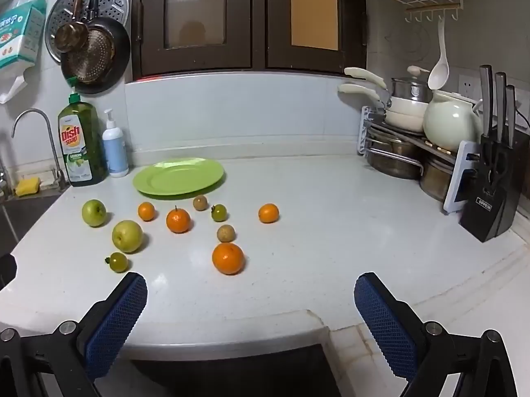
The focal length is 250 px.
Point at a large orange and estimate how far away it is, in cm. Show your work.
Position in the image: (227, 257)
Opposite edges: (212, 258), (244, 258)
Size in the image = 244 − 212 = 32 px
Actual size ≈ 4.1 cm
Depth = focal length × actual size ÷ size in the image = 250 × 4.1 ÷ 32 = 32.0 cm
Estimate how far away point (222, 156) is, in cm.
72.9
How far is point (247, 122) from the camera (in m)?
0.710
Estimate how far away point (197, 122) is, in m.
0.686
